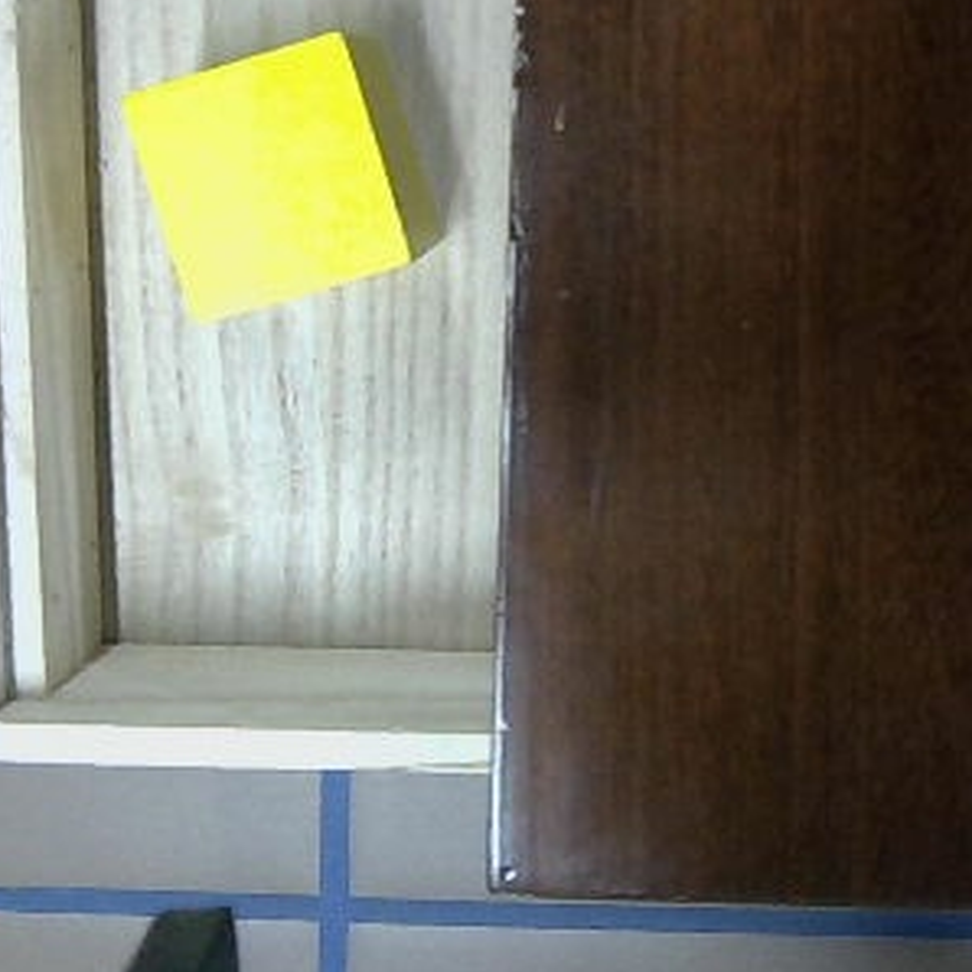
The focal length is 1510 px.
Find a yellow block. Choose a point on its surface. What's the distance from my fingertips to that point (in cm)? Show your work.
Where the fingertips would meet: pixel (690, 933), depth ≈ 16.0 cm
Yellow block: pixel (278, 158), depth ≈ 31.4 cm
Forward = object depth - fingertip depth = 31.4 - 16.0 = 15.4 cm
Right of the fingertips ≈ -7.4 cm
Down from the fingertips ≈ -10.6 cm
Total distance = √(forward² + right² + down²) = √(15.4² + (-7.4)² + (-10.6)²) = 20.1 cm
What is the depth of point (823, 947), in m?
0.535
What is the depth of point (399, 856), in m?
0.528
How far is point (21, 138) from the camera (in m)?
0.327
